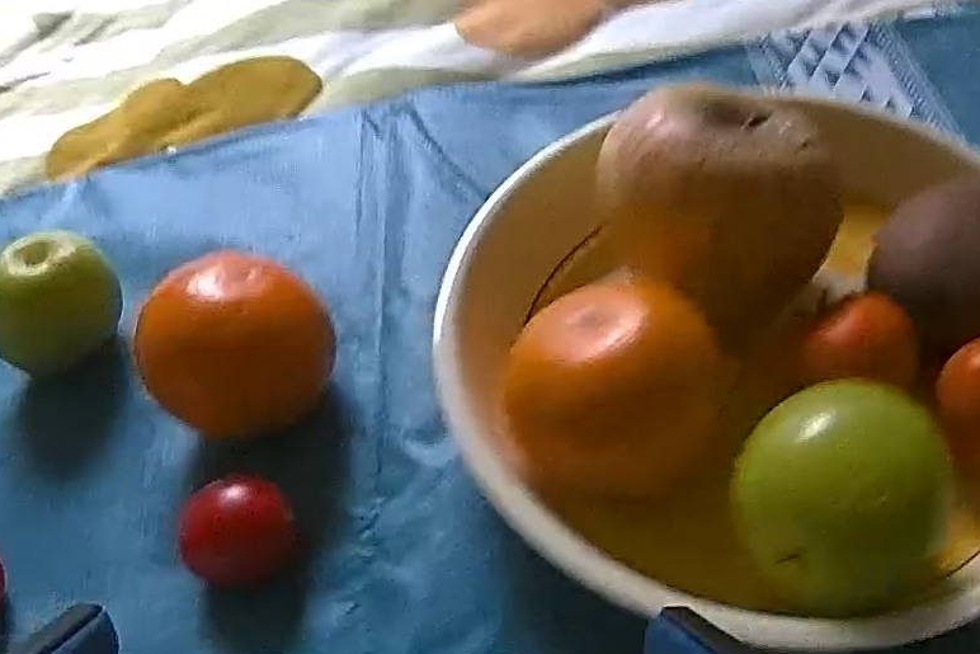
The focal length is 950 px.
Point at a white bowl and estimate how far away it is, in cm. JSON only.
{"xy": [535, 224], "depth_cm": 29.5}
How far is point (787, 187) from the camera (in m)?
0.229
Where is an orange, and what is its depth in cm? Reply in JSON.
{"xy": [231, 333], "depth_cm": 27.0}
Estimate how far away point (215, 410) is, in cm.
27.5
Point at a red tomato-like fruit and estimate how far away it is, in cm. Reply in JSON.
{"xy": [238, 533], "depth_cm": 25.2}
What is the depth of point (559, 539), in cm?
21.4
